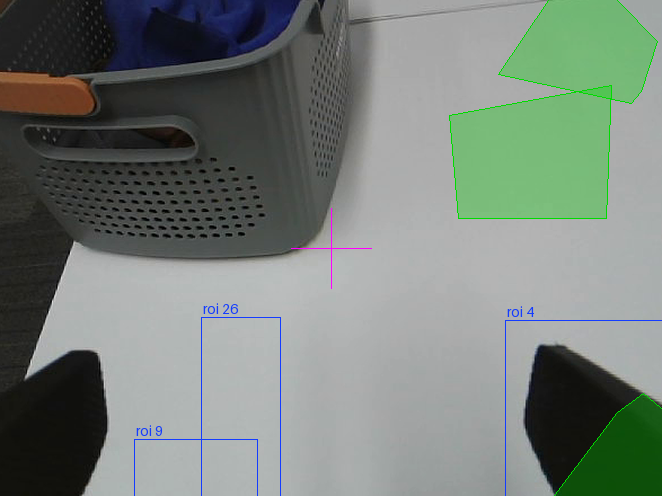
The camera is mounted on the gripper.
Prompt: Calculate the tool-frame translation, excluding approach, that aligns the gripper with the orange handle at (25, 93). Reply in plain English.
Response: I'd say 0.169 m left and 0.037 m up.

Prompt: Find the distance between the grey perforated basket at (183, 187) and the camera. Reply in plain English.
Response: Approximately 0.401 m.

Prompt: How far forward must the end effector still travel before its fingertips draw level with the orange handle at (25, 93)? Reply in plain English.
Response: 0.243 m more.

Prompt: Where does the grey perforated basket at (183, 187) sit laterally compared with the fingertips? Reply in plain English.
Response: 0.091 m left or so.

